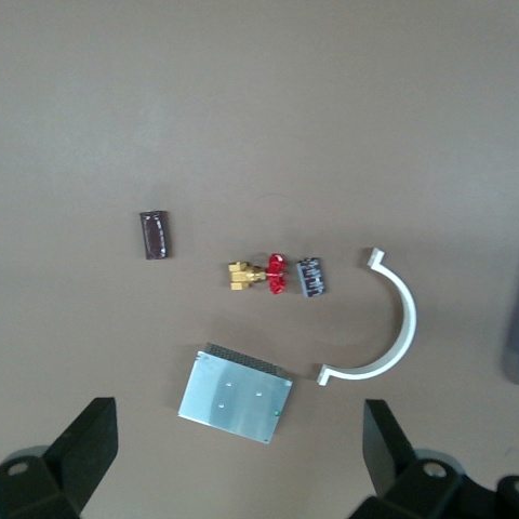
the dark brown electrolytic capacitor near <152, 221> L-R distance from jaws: 14 centimeters to the left
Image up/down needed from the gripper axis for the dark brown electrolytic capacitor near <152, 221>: Up
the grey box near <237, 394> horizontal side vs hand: Left
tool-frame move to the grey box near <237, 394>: 3 centimeters to the left, 14 centimeters down and 38 centimeters forward
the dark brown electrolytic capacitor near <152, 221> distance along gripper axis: 38 centimeters
